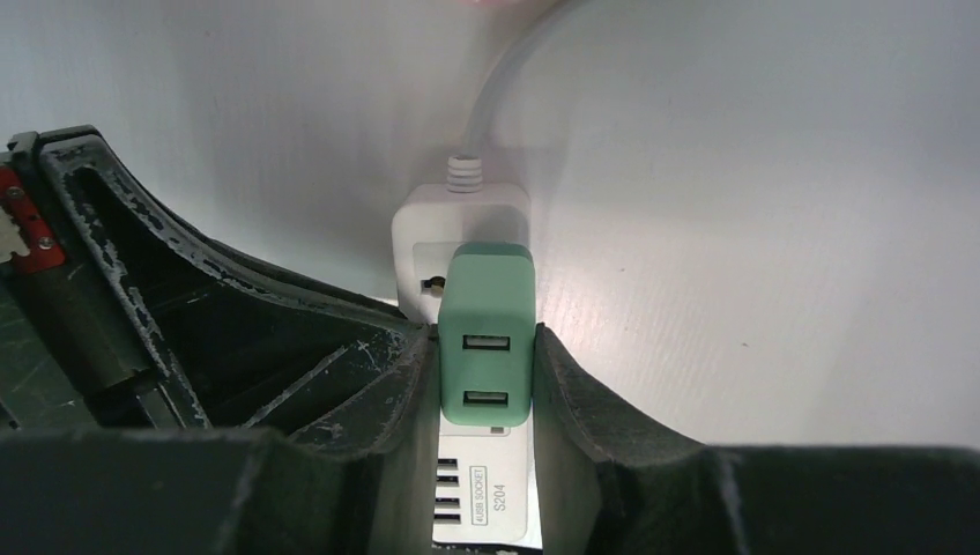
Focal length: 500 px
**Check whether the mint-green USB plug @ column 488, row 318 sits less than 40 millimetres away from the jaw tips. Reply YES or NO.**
YES

